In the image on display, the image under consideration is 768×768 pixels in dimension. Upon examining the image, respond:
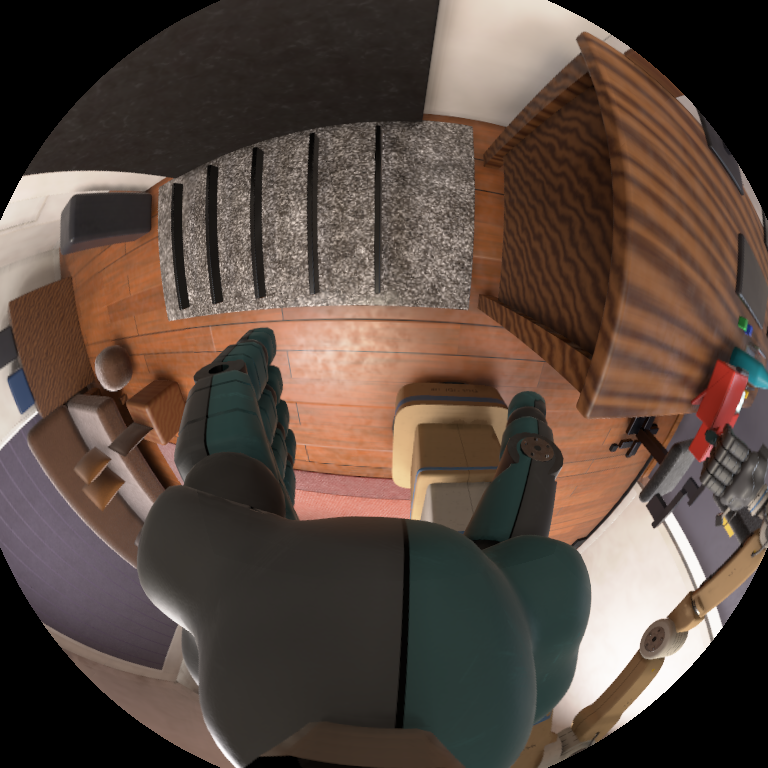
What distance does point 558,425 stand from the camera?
117.8 centimetres

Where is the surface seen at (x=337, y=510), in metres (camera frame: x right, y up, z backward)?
(-0.330, -0.898, -1.611)

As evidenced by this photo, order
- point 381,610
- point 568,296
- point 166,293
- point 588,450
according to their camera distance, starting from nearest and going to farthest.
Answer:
point 381,610
point 568,296
point 166,293
point 588,450

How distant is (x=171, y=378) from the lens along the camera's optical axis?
121.9 centimetres

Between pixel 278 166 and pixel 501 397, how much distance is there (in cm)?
136.7

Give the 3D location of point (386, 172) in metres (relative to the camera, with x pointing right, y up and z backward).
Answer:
(0.009, 0.780, -0.698)

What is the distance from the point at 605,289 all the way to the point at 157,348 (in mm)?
1986

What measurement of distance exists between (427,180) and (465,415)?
36.15 inches

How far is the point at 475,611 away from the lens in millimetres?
18

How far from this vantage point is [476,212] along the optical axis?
756 millimetres

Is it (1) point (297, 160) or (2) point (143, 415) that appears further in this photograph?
(2) point (143, 415)

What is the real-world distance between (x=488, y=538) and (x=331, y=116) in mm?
1092

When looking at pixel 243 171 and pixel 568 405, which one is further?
pixel 568 405

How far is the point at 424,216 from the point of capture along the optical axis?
77.4 centimetres

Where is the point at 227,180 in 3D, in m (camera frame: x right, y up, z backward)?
(-0.687, 0.894, -0.691)

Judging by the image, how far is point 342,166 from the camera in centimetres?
68.9

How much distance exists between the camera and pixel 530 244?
0.514 metres

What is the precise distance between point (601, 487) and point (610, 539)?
1.069m

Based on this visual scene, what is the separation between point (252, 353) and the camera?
0.110 metres

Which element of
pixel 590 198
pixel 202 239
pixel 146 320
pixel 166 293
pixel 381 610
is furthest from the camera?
pixel 146 320

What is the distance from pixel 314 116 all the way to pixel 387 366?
106.8 cm

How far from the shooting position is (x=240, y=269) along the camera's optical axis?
35.28 inches

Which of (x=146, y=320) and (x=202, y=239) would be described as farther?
(x=146, y=320)
